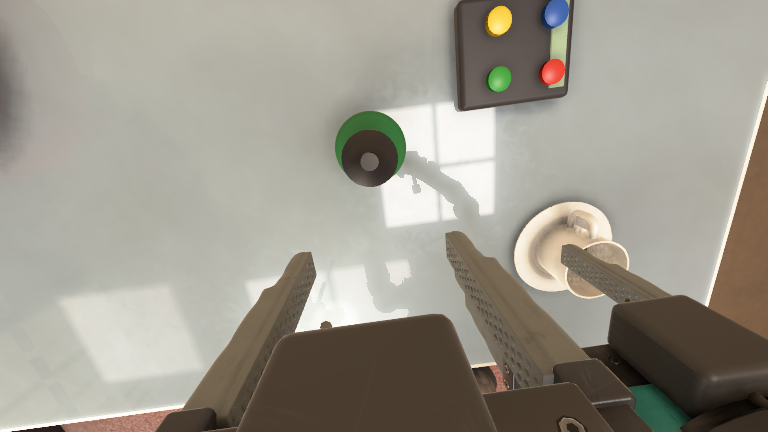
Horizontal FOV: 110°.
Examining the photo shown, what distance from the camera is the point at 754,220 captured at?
141.6cm

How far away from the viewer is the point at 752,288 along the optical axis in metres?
1.549

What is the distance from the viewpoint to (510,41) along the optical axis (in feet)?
1.232

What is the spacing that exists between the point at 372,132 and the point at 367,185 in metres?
0.044

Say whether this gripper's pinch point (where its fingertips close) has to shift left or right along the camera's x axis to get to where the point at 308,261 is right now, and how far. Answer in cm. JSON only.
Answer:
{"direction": "left", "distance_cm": 4.1}

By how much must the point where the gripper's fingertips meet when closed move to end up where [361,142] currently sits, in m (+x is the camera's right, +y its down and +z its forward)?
(-0.016, -0.083, 0.054)

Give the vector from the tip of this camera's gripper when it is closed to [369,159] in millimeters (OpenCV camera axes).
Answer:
(-9, -67, 44)

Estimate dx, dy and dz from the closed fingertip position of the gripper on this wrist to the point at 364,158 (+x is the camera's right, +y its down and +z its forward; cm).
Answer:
(-1.3, -6.8, 4.3)

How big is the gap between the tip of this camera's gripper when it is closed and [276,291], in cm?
6.4

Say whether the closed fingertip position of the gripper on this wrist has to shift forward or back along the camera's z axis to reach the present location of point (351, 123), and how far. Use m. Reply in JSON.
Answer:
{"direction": "forward", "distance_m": 0.156}

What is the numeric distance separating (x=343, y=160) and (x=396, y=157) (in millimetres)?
45

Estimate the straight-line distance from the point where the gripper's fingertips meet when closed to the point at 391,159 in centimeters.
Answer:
9.4

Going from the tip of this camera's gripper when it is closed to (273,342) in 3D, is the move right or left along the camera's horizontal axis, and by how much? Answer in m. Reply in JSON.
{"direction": "left", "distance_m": 0.038}

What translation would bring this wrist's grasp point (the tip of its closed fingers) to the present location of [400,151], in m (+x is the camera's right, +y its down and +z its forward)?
(0.023, -0.103, 0.168)

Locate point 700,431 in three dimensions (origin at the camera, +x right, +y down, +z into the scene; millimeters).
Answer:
(97, 66, 83)

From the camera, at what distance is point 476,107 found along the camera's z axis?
1.320ft

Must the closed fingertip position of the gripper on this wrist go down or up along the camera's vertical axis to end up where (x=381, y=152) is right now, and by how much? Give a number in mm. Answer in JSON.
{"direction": "up", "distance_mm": 75}

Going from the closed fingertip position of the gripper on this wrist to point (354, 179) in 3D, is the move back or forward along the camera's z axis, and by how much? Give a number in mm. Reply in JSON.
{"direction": "forward", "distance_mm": 67}

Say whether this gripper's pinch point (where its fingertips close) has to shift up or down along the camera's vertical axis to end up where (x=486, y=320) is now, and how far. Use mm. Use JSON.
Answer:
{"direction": "down", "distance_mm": 18}

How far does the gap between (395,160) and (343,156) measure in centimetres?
4.4
